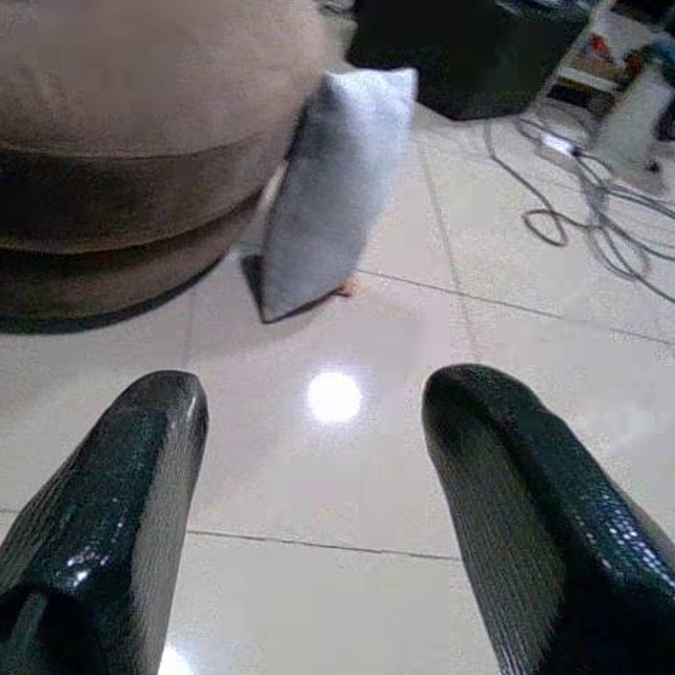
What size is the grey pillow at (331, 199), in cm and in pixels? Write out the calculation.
Actual size ≈ 39.7 cm
Opposite edges: (295, 310), (374, 70)
Size in the image = √((374 - 295)² + (310 - 70)²) = 253 px
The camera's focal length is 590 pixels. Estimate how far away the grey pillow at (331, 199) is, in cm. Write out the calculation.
Depth = focal length · actual size / size in the image = 590 · 39.7 / 253 = 92.6 cm
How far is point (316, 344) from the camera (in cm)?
102.5
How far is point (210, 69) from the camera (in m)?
0.702
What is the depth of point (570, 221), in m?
1.552
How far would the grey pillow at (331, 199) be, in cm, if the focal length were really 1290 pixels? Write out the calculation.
Depth = focal length · actual size / size in the image = 1290 · 39.7 / 253 = 202.4 cm
